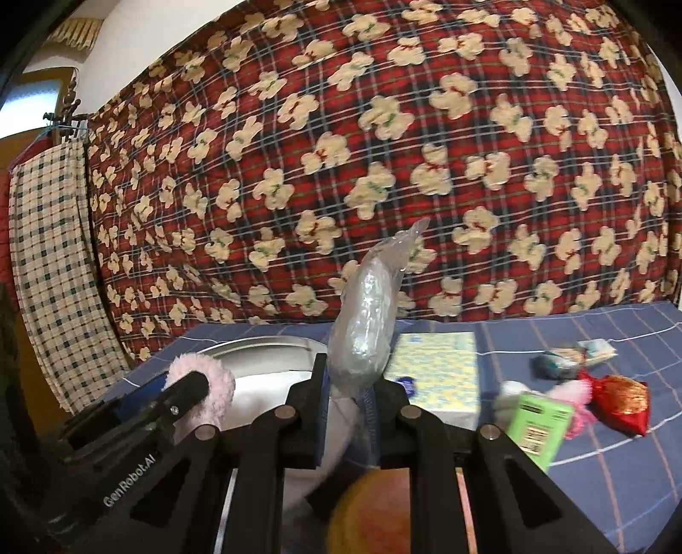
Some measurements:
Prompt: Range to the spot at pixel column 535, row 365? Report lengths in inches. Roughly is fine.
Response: I'd estimate 10 inches.

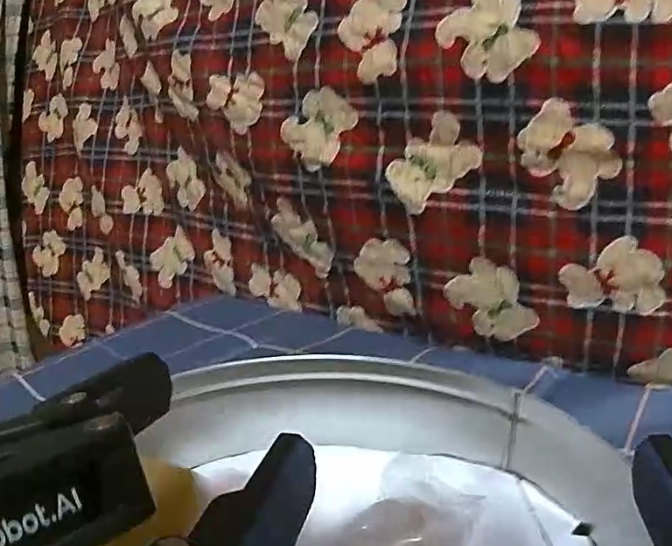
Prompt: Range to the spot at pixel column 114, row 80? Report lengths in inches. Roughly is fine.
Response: I'd estimate 27 inches.

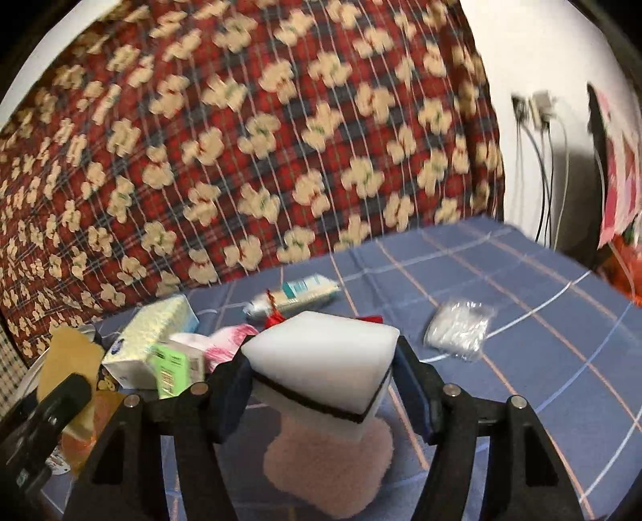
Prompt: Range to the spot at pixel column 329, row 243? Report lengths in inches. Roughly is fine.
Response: I'd estimate 18 inches.

